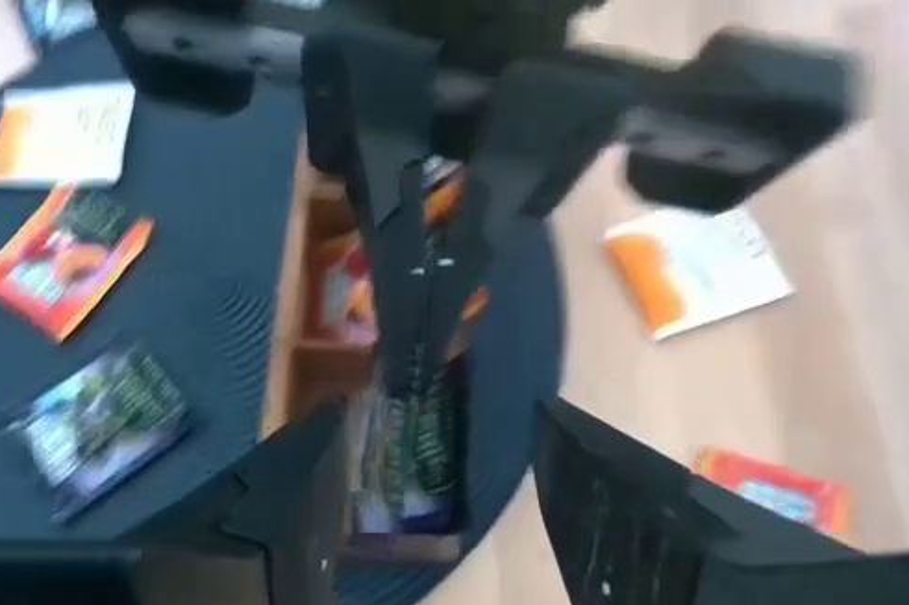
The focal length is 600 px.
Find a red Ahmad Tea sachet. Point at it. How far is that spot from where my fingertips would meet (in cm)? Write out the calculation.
Where the fingertips would meet: pixel (448, 431), depth ≈ 10.9 cm
Red Ahmad Tea sachet: pixel (49, 276), depth ≈ 31.5 cm
Ahead = object depth - fingertip depth = 31.5 - 10.9 = 20.6 cm
Right of the fingertips ≈ -19.1 cm
Down from the fingertips ≈ -4.6 cm
Distance = √(ahead² + right² + down²) = √(20.6² + (-19.1)² + (-4.6)²) = 28.5 cm
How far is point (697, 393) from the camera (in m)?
0.298
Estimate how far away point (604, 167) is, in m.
0.346
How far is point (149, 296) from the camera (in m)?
0.316
